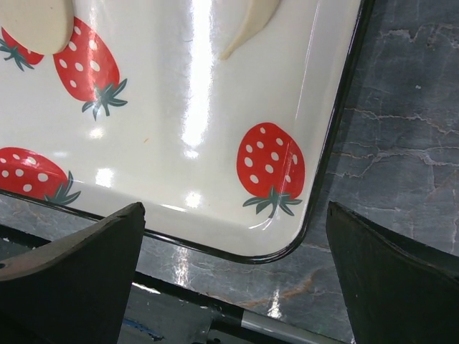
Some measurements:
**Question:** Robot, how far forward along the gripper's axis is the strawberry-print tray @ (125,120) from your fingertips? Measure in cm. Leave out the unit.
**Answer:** 7.5

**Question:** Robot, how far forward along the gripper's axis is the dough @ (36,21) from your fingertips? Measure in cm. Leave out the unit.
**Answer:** 10.6

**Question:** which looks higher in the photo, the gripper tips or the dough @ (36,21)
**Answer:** the dough @ (36,21)

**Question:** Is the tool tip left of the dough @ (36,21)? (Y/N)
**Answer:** N

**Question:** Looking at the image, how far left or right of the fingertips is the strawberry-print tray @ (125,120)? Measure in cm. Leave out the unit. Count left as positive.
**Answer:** 7.3

